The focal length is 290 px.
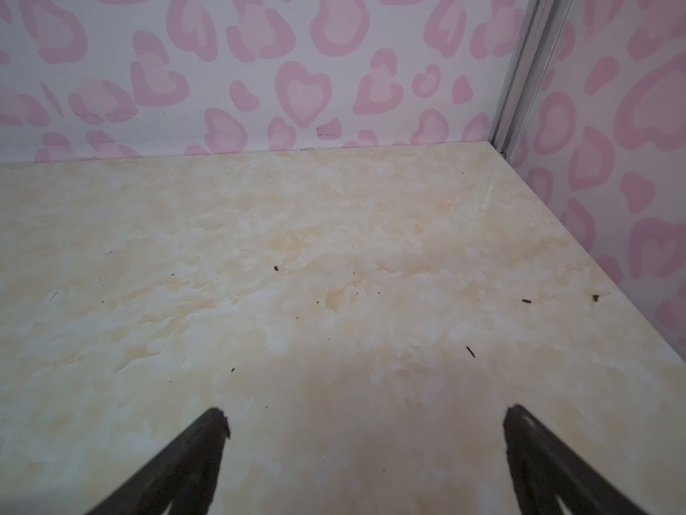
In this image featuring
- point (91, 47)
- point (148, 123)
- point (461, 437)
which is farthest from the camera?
point (148, 123)

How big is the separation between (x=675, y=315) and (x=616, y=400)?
0.14 metres

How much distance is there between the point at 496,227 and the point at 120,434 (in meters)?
0.33

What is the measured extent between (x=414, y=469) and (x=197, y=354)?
156 mm

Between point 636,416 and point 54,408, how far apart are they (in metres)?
0.36

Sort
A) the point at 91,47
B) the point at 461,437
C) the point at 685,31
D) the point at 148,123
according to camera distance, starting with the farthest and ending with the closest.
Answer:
the point at 148,123 → the point at 91,47 → the point at 685,31 → the point at 461,437

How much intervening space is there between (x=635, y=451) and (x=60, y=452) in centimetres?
32.5

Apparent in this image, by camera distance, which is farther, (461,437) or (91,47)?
(91,47)

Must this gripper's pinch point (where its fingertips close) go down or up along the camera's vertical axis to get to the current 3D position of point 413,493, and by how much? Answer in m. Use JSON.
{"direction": "down", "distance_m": 0.065}

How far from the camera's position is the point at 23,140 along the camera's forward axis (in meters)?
0.41

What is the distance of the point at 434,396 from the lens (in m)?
0.18

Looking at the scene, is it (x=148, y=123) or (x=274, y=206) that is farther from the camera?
(x=148, y=123)

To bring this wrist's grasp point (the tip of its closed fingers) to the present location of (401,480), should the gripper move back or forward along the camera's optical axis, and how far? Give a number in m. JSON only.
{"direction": "forward", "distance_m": 0.058}

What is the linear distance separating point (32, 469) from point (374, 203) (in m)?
0.30

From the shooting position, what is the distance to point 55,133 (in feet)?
1.33

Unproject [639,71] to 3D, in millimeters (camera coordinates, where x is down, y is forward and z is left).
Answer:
(-164, 251, -279)

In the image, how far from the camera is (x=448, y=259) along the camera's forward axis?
0.26 metres

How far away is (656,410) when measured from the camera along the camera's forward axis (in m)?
0.17

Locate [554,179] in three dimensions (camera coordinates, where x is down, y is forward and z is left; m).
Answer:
(-0.095, 0.358, -0.277)

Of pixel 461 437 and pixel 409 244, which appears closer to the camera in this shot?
pixel 461 437

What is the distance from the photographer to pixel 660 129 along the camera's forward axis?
0.782ft

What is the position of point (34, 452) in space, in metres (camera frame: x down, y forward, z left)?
(0.101, 0.172, 0.170)

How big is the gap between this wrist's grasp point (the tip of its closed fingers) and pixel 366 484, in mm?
85

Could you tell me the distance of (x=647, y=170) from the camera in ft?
0.82

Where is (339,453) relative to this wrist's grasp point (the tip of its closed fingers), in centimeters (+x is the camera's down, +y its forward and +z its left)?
(5.2, 6.8, 0.7)

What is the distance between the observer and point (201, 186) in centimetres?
34.7

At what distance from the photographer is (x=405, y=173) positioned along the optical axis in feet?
1.17
